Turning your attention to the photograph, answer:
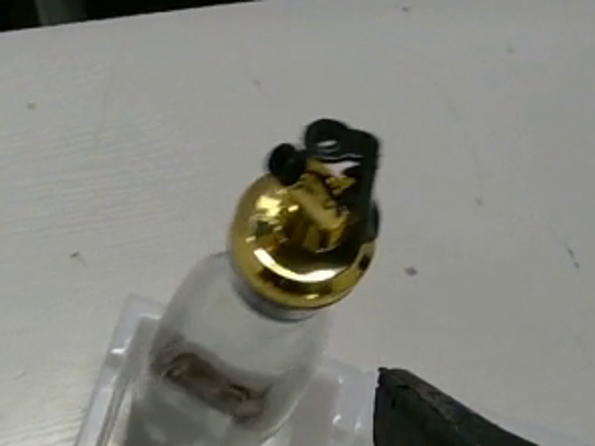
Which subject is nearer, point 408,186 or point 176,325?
point 176,325

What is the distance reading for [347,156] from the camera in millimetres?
160

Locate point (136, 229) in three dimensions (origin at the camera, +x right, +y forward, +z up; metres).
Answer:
(-0.098, 0.475, -0.004)

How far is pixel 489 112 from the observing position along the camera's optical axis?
579 mm

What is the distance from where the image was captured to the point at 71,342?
43.4cm

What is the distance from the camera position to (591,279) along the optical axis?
0.539 meters

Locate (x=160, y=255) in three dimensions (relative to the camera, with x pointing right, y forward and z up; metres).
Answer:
(-0.083, 0.472, -0.019)

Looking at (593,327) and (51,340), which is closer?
(51,340)

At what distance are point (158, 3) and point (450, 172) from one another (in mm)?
237

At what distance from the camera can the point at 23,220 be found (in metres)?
0.459

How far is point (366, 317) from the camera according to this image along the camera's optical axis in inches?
19.20

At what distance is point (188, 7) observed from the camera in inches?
22.75

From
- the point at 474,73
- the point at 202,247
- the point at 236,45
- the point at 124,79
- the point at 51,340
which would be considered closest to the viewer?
the point at 51,340

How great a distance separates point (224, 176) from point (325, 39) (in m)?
0.134

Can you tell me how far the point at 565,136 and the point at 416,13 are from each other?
0.136 m

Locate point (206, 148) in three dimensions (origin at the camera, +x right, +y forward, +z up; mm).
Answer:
(-59, 512, 47)

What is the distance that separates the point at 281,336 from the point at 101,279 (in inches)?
10.01

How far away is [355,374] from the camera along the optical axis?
1.268 ft

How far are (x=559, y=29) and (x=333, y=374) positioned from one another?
0.368 meters

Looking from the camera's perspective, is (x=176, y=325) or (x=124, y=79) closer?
(x=176, y=325)

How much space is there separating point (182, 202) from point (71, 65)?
0.121 m

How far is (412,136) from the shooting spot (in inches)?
21.85

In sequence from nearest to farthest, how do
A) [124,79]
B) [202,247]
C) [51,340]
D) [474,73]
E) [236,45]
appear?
[51,340] → [202,247] → [124,79] → [236,45] → [474,73]
